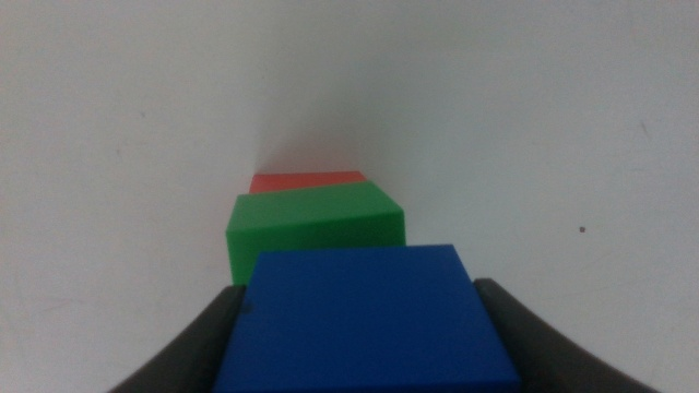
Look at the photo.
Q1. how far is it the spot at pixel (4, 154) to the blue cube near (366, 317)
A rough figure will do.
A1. 0.19 m

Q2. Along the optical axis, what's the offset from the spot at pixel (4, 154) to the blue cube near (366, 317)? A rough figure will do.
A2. -0.11 m

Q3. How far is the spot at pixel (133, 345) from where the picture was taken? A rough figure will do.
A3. 0.23 m

